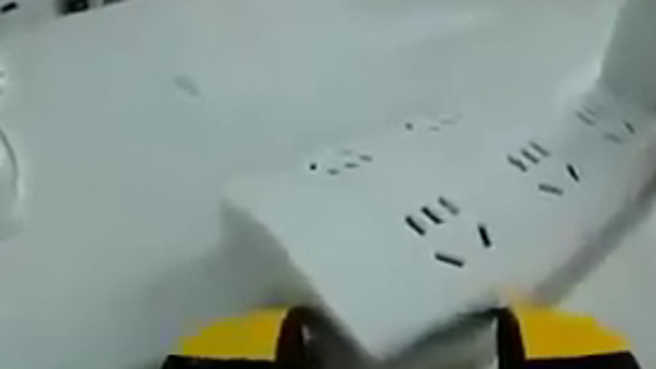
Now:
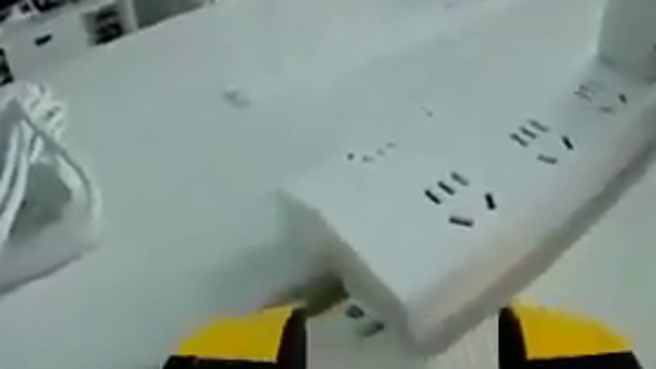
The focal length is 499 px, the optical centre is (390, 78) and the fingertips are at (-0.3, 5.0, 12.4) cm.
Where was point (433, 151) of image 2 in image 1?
[416, 169]
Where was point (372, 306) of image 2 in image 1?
[334, 354]
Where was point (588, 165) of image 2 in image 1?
[595, 199]
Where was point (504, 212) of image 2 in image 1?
[500, 250]
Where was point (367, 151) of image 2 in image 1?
[335, 162]
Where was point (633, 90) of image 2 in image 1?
[640, 119]
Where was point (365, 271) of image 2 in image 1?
[325, 311]
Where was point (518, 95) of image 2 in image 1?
[513, 113]
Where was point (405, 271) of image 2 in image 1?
[377, 316]
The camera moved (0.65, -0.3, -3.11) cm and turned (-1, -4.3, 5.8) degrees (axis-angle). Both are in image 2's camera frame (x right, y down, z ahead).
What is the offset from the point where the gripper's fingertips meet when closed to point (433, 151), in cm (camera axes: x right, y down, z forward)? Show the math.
Same point in image 1: (416, 169)
Lens distortion: small
Without the rotation = (416, 169) rotated by (1, 4.3, -5.8) degrees = (462, 156)
Shift in x = 462 - 433 = 29 px
Pixels from centre = 462 - 390 = 72 px
Depth = (focal length * move right - pixels from centre * move ahead) / shift = (499 * 0.65 - 72 * (-3.11)) / 29 = (324.35 - (-223.92)) / 29 = 548.27 / 29 = 18.9 cm
Right of the camera = (x - centre x) * depth / focal length = (433 - 390) * 18.9 / 499 = 1.6 cm
Down from the camera = (y - centre y) * depth / focal length = (151 - 78) * 18.9 / 499 = 2.8 cm
From the fingertips = (right, down, depth) - fingertips = (1.6, 2.8, 18.9) - (-0.3, 5.0, 12.4) = (1.9, -2.2, 6.5) cm
Between the fingers? no
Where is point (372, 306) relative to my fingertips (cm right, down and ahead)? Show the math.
Same point in image 1: (334, 354)
Lens distortion: too large to triangulate
Depth ~ 15.1 cm
Right of the camera ~ -0.6 cm
Down from the camera ~ 7.4 cm
From the fingertips = (right, down, depth) - fingertips = (-0.6, 7.4, 15.1) - (-0.3, 5.0, 12.4) = (-0.3, 2.4, 2.7) cm
Between the fingers? no
